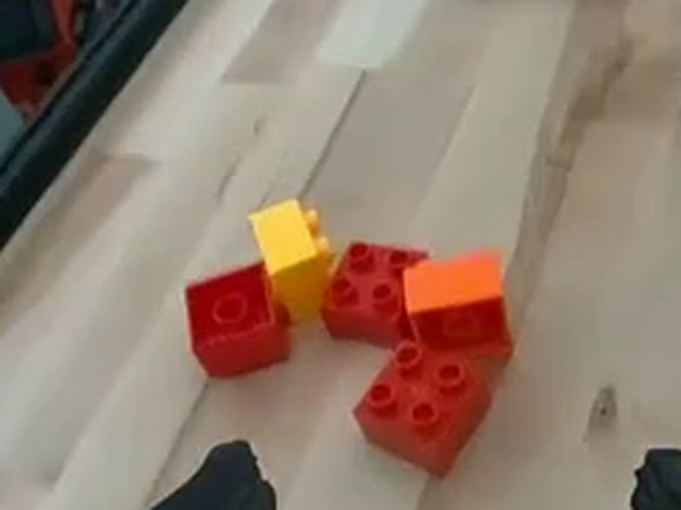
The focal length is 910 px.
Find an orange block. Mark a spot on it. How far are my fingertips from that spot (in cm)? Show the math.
Where the fingertips would meet: at (457, 486), depth ≈ 11.0 cm
Orange block: at (450, 288), depth ≈ 29.7 cm
Ahead = object depth − fingertip depth = 29.7 − 11.0 = 18.7 cm
Right of the fingertips ≈ 1.5 cm
Down from the fingertips ≈ -3.2 cm
Straight-line distance = √(ahead² + right² + down²) = √(18.7² + 1.5² + (-3.2)²) = 19.0 cm
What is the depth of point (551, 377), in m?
0.306
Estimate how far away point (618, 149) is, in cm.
35.8
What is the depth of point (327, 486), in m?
0.301
